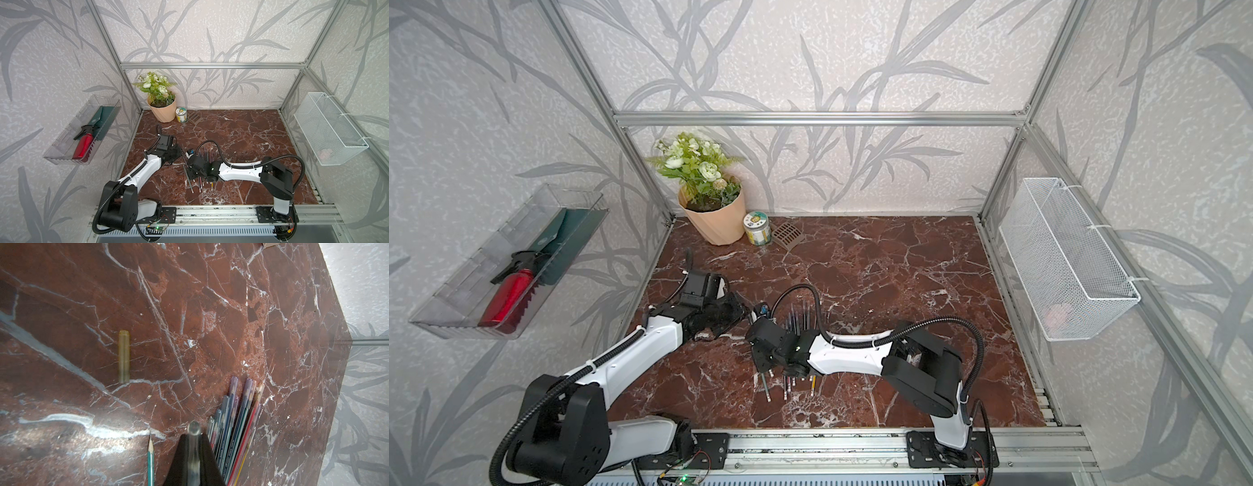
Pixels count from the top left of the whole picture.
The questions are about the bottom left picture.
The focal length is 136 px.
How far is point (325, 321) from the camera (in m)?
0.406
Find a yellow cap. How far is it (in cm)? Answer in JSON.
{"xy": [123, 356], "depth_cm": 13.3}
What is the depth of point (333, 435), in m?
0.590
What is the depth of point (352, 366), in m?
0.611
